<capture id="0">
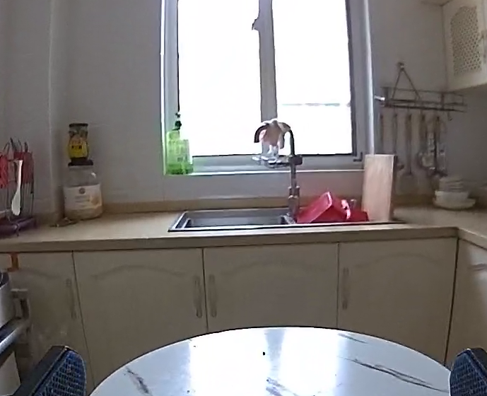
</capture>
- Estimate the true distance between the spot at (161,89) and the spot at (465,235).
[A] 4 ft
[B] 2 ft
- [A] 4 ft
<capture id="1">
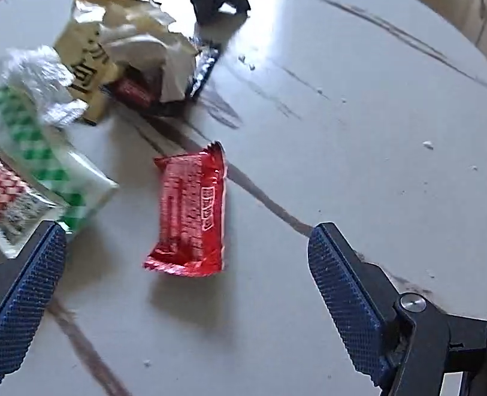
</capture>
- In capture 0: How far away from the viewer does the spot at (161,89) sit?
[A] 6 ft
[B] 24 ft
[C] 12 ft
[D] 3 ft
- [A] 6 ft
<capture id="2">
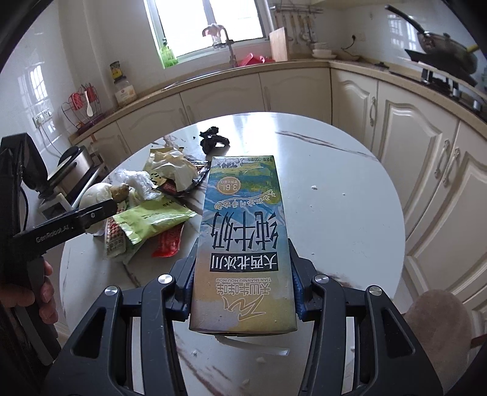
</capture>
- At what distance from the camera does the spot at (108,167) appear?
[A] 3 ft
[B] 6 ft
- [A] 3 ft
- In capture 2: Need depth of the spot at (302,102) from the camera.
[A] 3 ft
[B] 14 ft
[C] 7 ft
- [A] 3 ft
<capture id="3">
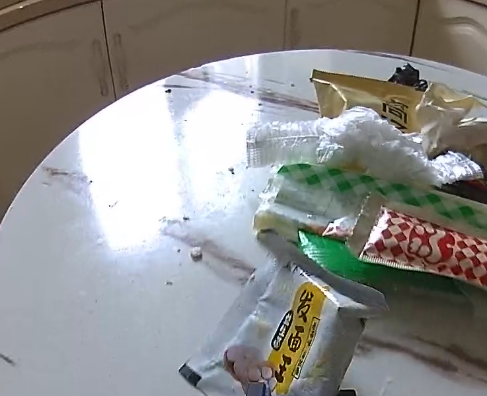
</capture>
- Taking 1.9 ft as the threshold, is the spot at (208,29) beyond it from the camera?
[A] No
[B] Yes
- [B] Yes
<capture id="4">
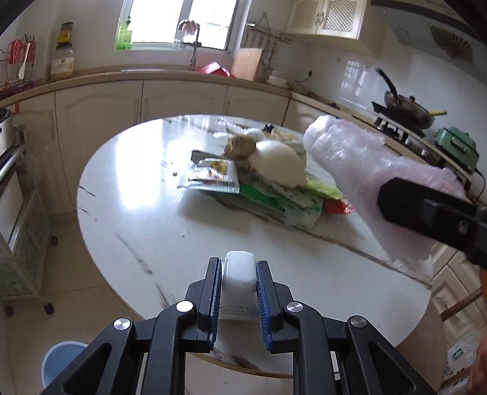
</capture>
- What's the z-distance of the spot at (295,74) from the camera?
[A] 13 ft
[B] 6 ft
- [B] 6 ft
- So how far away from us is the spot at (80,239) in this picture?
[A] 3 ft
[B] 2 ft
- [A] 3 ft
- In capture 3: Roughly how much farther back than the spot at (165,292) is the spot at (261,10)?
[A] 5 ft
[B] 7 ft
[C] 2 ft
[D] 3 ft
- [D] 3 ft
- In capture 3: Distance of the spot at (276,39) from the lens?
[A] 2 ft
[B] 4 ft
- [B] 4 ft
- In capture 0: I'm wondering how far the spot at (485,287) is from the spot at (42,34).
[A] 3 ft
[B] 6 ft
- [B] 6 ft
